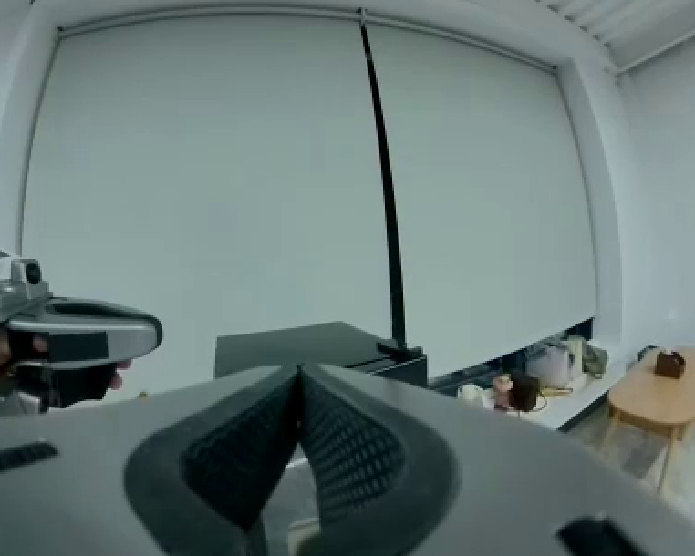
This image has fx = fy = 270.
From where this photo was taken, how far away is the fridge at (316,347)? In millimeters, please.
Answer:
623 millimetres
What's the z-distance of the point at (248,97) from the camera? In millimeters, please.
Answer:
1022 millimetres
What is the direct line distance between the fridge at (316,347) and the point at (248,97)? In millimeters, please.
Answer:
1113 millimetres
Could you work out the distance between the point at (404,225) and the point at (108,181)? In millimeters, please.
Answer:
1358 millimetres
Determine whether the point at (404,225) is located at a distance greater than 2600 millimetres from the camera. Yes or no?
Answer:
no
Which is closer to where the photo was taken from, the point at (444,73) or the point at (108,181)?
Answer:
the point at (108,181)
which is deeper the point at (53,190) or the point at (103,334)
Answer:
the point at (53,190)
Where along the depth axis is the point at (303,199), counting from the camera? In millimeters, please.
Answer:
1138 millimetres
